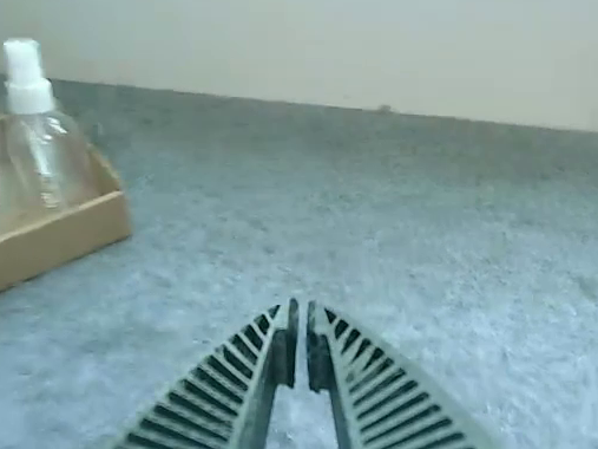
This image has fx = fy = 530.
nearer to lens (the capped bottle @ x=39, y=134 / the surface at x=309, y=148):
capped bottle @ x=39, y=134
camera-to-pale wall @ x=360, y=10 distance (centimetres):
47.6
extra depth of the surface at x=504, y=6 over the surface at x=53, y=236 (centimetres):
9.2
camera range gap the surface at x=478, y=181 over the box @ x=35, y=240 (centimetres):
10.2
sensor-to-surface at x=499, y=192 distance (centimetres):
44.3
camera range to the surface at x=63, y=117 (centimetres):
35.7
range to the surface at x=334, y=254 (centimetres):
38.7
